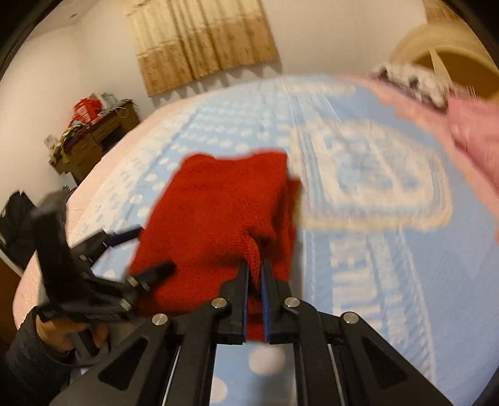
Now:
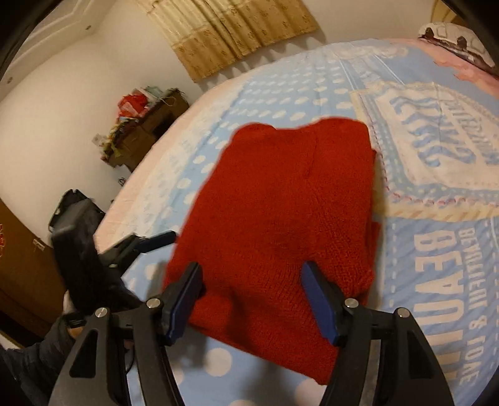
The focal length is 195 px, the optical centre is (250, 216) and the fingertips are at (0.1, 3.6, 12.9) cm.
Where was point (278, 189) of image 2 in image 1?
[215, 209]
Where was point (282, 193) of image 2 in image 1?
[218, 212]
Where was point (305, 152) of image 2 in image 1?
[238, 180]
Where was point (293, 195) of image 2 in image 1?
[227, 215]
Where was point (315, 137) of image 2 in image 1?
[247, 168]
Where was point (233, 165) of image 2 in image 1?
[181, 187]
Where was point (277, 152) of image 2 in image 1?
[216, 179]
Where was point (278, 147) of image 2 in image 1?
[217, 175]
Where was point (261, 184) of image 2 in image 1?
[203, 204]
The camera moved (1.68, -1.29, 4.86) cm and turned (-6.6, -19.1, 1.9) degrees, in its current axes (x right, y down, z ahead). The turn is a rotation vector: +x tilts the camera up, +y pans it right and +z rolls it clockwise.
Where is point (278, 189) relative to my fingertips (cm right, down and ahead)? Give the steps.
Same point in image 1: (215, 209)
Lens distortion: small
Corrected for the turn = (215, 209) rotated by (6.6, 19.1, -1.9) degrees = (280, 186)
Disparity in y = 186 - 189 = -3 px, too small to triangulate
Depth ≈ 16.5 cm
Right of the camera = (x - centre x) · depth / focal length = (278 - 250) · 16.5 / 195 = 2.4 cm
Down from the camera = (y - centre y) · depth / focal length = (189 - 216) · 16.5 / 195 = -2.3 cm
From the fingertips = (right, down, depth) - fingertips = (2.4, -2.3, 16.5) - (0.1, 3.6, 12.9) = (2.3, -5.9, 3.6) cm
Between the fingers? no
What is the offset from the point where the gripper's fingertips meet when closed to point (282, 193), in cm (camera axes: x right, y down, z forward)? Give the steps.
Same point in image 1: (218, 212)
Lens distortion: small
Corrected for the turn = (218, 212) rotated by (6.6, 19.1, -1.9) degrees = (283, 189)
Disparity in y = 189 - 193 = -4 px, too small to triangulate
Depth ≈ 16.0 cm
Right of the camera = (x - centre x) · depth / focal length = (282 - 250) · 16.0 / 195 = 2.6 cm
Down from the camera = (y - centre y) · depth / focal length = (193 - 216) · 16.0 / 195 = -1.9 cm
From the fingertips = (right, down, depth) - fingertips = (2.6, -1.9, 16.0) - (0.1, 3.6, 12.9) = (2.5, -5.5, 3.1) cm
Between the fingers? no
